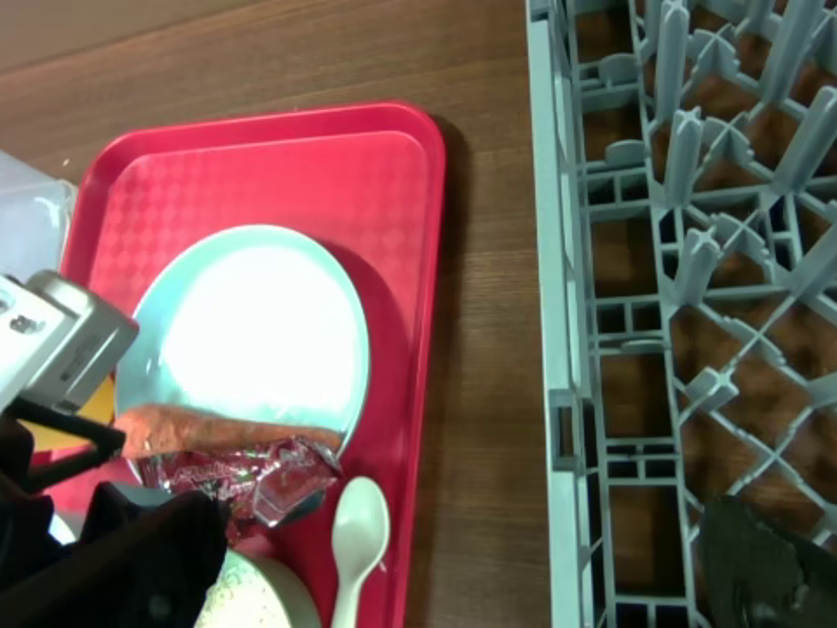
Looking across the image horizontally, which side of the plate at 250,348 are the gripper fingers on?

Right

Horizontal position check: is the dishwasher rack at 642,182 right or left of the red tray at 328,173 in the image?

Right

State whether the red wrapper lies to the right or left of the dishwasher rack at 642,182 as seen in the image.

Left

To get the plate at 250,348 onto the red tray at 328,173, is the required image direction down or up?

Up

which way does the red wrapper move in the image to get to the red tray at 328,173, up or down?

Up

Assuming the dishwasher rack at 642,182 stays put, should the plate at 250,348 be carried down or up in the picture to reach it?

Up

